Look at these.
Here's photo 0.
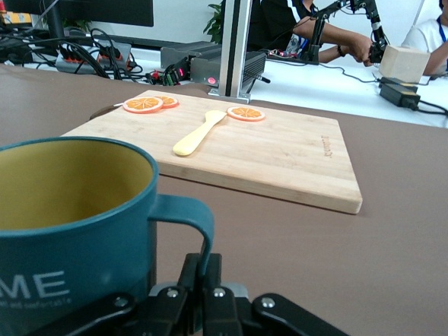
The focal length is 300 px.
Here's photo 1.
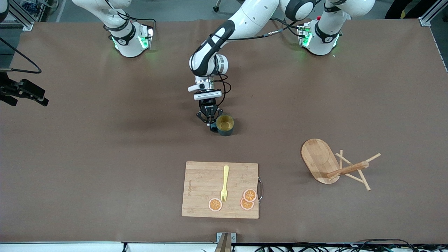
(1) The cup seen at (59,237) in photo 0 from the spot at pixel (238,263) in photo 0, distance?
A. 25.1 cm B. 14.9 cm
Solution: B.
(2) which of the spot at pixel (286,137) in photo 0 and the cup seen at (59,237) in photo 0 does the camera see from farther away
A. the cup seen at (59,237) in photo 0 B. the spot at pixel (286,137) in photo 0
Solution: B.
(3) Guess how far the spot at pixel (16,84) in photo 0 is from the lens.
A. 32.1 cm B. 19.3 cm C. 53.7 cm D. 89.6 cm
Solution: C.
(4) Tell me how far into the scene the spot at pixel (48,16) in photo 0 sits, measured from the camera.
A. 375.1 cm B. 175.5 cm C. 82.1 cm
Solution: C.
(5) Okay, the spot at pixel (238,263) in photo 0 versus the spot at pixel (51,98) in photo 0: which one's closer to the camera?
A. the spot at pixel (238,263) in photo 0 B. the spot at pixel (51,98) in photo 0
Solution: A.
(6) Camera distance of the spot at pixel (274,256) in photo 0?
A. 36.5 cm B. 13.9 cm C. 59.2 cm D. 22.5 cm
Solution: D.
